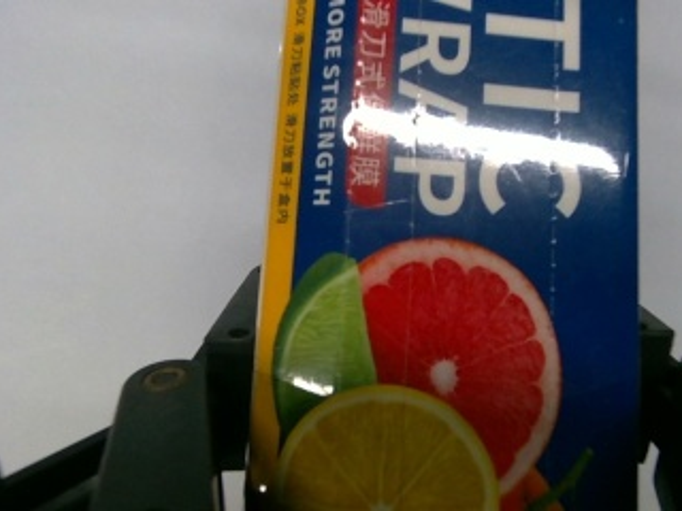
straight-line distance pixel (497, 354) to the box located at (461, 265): 0.6 in
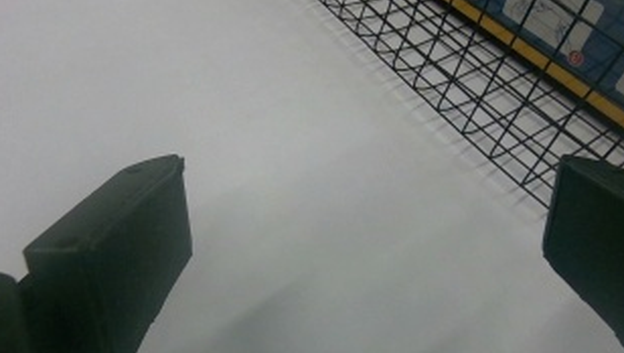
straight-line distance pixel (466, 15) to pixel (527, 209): 4.2 in
